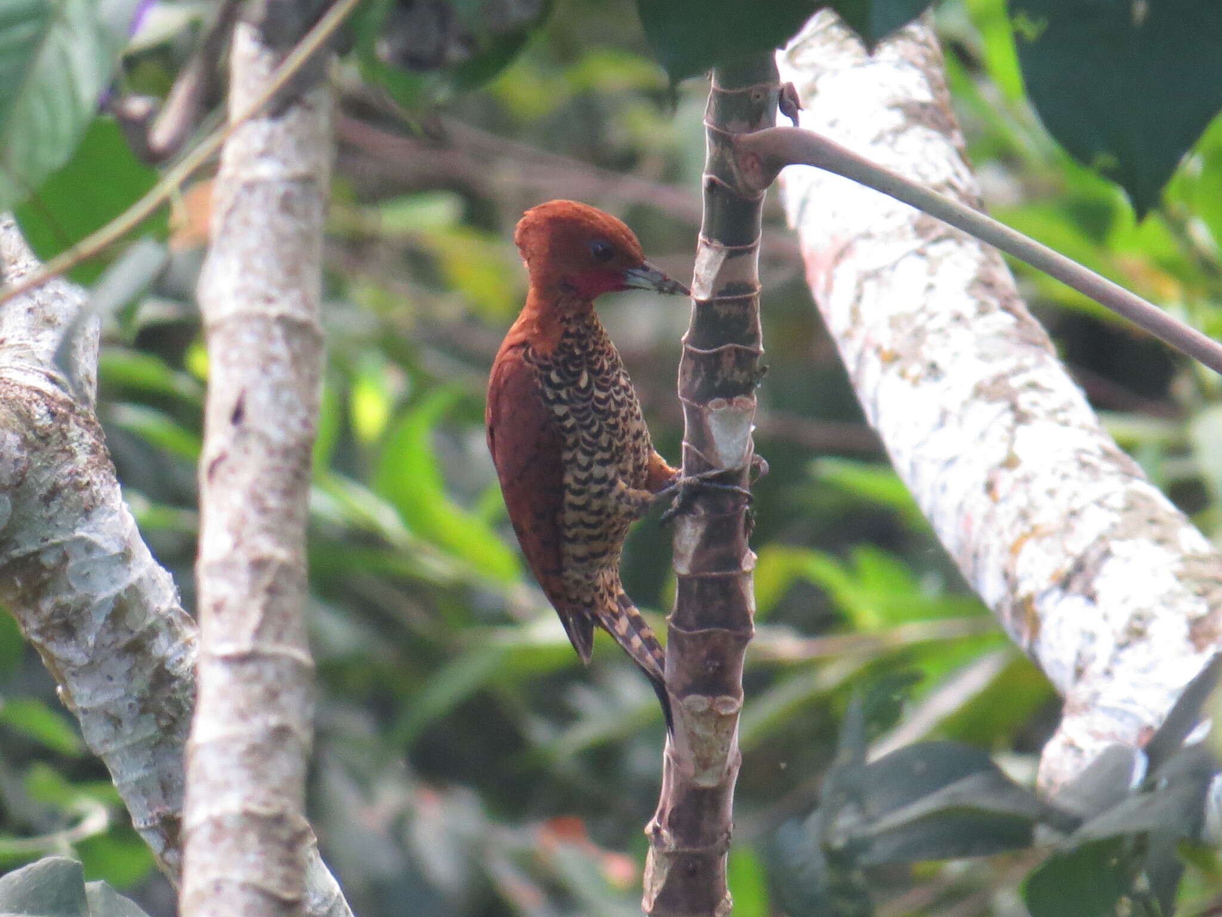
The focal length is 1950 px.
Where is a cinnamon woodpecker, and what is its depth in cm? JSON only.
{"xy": [576, 424], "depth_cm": 62.2}
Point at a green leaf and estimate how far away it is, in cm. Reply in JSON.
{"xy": [430, 494], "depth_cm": 93.2}
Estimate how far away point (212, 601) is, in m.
0.445
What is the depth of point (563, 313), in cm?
60.9
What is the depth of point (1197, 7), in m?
0.370
